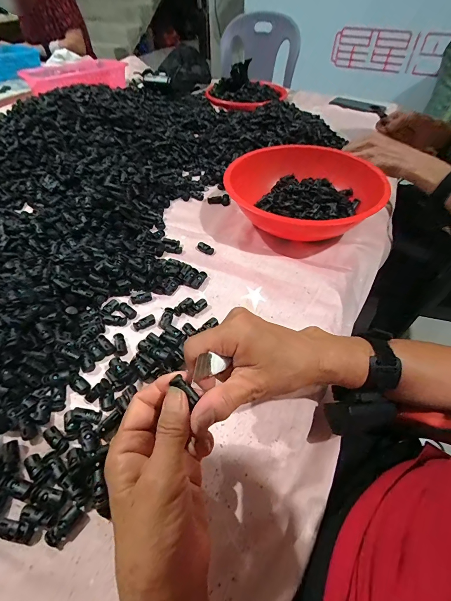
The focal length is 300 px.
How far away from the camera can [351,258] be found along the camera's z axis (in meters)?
0.47

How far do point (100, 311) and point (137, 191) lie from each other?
23.8 centimetres

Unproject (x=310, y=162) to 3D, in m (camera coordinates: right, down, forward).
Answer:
(0.154, -0.250, 0.542)

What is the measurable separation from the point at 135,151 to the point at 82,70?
0.60m

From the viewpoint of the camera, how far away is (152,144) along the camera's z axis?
0.63 m

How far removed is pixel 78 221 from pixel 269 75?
1.27 m

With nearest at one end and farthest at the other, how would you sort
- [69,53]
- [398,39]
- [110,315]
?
[110,315] → [69,53] → [398,39]

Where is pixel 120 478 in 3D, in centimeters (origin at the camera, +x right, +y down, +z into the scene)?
(-6.7, 11.4, 19.1)

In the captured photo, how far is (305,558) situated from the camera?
0.24 metres

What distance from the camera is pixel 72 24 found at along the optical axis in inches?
48.06

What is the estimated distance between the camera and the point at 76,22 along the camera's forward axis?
122.3 centimetres

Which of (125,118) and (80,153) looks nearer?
(80,153)

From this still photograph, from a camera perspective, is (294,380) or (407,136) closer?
(294,380)

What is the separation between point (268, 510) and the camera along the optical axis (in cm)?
24.8

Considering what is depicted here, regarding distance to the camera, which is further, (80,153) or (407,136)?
(407,136)

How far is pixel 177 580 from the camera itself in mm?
166

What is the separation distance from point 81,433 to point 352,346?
273mm

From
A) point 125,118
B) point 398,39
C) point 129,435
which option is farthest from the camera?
point 398,39

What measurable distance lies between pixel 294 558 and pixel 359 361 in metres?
0.17

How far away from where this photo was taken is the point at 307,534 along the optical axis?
256 millimetres

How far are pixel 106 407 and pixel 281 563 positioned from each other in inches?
8.09

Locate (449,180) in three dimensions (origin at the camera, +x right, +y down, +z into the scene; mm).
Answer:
(357, -191, 477)

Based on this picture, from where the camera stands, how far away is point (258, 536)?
0.791 feet
